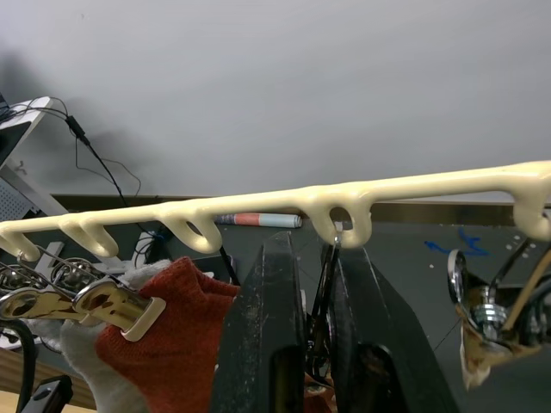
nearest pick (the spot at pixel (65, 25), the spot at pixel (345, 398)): The spot at pixel (345, 398)
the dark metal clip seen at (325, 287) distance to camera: 81 millimetres
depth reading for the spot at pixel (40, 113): 954 millimetres
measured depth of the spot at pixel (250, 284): 74 millimetres
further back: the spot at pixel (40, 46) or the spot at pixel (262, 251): The spot at pixel (40, 46)
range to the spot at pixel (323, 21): 677 millimetres
